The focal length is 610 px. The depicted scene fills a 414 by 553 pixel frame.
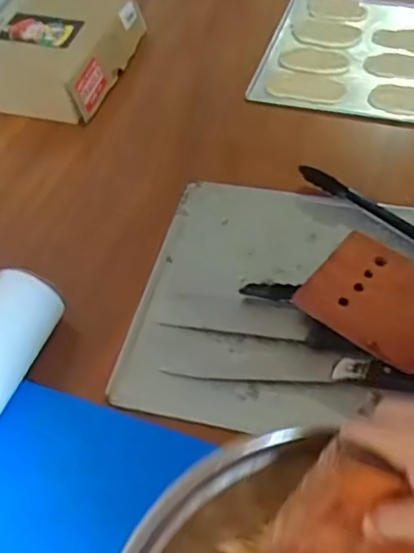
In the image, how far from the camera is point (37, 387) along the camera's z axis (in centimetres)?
64.9

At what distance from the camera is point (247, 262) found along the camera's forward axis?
0.75 metres

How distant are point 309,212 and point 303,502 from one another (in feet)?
1.44

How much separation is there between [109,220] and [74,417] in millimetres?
320

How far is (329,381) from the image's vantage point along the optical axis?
0.64m

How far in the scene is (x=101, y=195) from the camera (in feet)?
2.88

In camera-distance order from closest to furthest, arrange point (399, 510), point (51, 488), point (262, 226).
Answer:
point (399, 510) < point (51, 488) < point (262, 226)

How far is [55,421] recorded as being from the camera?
638mm

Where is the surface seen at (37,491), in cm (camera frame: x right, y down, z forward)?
(-16.5, 20.9, 61.3)

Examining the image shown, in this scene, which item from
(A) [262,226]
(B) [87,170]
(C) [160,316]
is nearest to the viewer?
(C) [160,316]

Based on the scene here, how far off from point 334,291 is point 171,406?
0.21 m

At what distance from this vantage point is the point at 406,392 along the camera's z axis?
624mm

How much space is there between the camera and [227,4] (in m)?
1.14

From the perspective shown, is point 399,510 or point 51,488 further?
point 51,488

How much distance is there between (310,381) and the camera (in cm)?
63.9

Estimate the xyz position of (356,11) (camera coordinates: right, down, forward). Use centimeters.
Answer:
(27.2, -48.4, 108.8)

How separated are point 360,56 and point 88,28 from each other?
44.9 centimetres

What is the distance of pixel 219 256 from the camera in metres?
0.76

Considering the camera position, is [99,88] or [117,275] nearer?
[117,275]

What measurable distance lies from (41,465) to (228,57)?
811 millimetres

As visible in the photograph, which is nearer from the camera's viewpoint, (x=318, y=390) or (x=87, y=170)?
(x=318, y=390)

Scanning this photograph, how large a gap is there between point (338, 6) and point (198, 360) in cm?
78.2

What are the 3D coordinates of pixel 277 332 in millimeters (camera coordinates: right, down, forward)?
(77, 61, 676)
